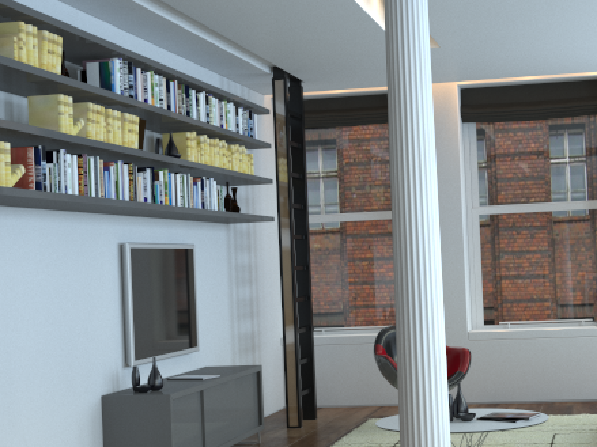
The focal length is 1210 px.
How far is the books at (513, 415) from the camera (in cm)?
707.4
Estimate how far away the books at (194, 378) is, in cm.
847.5
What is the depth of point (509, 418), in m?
7.051
